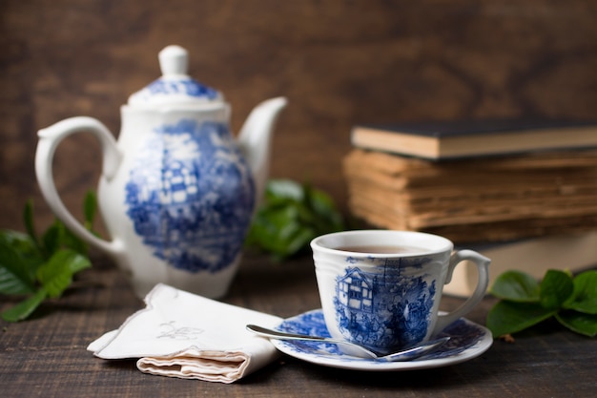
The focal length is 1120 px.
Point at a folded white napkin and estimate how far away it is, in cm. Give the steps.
Pixel: (190, 338)
Edge pixels: (92, 342), (276, 349)
Size in pixels = √((276 - 92)² + (349 - 342)²) = 184 px
True size ≈ 12.8 cm
Distance = focal length × true size / size in pixels = 1120 × 12.8 / 184 = 77.9 cm
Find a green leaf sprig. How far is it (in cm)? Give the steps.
Pixel: (544, 302)
Edge pixels: (491, 308), (596, 299)
Size in pixels = √((596 - 491)² + (308 - 299)²) = 105 px
True size ≈ 8.0 cm
Distance = focal length × true size / size in pixels = 1120 × 8.0 / 105 = 85.3 cm
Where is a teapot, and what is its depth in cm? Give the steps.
Pixel: (171, 181)
Edge pixels: (163, 282), (182, 48)
Size in pixels = √((182 - 163)² + (282 - 48)²) = 235 px
True size ≈ 19.8 cm
Distance = focal length × true size / size in pixels = 1120 × 19.8 / 235 = 94.4 cm
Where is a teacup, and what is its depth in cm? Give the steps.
Pixel: (389, 285)
Edge pixels: (319, 285), (486, 285)
Size in pixels = 486 - 319 = 167 px
True size ≈ 11.4 cm
Distance = focal length × true size / size in pixels = 1120 × 11.4 / 167 = 76.5 cm
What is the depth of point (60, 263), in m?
0.958
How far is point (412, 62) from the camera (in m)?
1.247
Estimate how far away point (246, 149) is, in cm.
101.5
